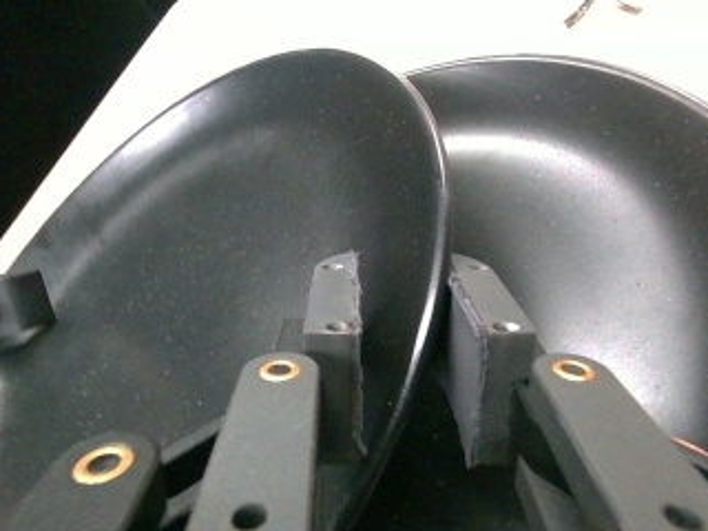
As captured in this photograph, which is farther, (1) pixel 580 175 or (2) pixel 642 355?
(1) pixel 580 175

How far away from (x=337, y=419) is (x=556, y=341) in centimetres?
7.8

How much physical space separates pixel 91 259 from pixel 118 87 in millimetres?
394

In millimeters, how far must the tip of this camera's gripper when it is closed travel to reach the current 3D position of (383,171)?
43

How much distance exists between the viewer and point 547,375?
67 millimetres

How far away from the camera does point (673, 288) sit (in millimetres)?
113

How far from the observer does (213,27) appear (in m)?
0.47

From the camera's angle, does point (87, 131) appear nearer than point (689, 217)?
No

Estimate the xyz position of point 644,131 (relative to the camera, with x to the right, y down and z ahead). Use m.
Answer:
(0.077, -0.035, 0.125)

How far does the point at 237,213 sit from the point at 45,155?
42.52 inches

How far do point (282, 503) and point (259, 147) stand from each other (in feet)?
0.56

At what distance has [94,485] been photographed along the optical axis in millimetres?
50

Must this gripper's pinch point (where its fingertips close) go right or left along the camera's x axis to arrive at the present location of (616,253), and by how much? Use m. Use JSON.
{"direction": "right", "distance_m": 0.060}

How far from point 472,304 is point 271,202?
0.13 meters

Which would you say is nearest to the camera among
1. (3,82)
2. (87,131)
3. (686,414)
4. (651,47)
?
(686,414)

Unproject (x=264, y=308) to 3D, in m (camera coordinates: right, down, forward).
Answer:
(-0.033, 0.016, 0.176)

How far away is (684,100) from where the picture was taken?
11.7 centimetres

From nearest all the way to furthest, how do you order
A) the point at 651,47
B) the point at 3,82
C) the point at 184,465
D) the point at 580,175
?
the point at 184,465 → the point at 580,175 → the point at 651,47 → the point at 3,82

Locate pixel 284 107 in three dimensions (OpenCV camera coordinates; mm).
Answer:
(-27, -62, 189)

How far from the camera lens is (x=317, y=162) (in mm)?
176

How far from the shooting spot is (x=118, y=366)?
0.20 m

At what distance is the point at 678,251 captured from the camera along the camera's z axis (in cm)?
11.5

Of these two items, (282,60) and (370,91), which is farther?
(282,60)

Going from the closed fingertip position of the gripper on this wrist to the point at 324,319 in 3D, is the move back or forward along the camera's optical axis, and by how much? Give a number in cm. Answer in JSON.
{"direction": "back", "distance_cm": 3.8}

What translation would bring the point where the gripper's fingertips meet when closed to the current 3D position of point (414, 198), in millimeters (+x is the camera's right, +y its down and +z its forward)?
(4, -22, 1)

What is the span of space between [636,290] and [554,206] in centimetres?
3.5

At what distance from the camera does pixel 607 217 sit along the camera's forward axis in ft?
0.43
